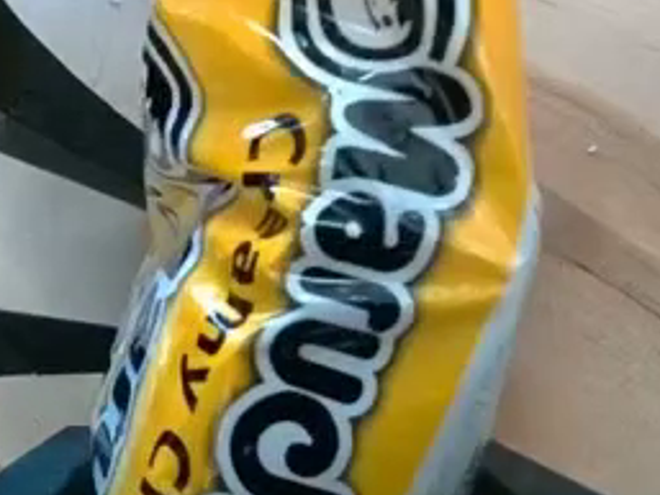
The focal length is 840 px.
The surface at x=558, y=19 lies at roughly 15 cm from the camera.
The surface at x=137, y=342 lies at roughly 8 cm from the camera.
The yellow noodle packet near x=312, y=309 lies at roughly 7 cm from the camera.
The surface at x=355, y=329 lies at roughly 7 cm from the camera.
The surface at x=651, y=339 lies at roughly 13 cm from the camera.
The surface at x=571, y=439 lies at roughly 14 cm from the camera.
